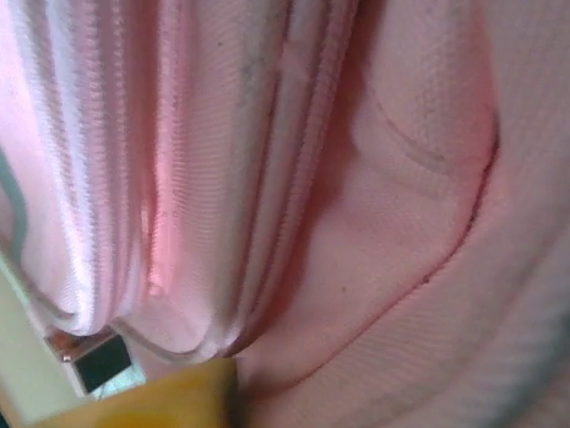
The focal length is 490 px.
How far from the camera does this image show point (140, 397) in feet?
0.242

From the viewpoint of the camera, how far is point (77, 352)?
37.7 cm

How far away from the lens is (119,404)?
0.236ft

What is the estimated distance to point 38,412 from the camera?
74.3cm

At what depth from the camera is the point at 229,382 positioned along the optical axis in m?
0.080

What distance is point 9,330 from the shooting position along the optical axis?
0.783m

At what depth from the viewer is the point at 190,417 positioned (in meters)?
0.068

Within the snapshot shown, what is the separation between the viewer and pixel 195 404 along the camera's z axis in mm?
72
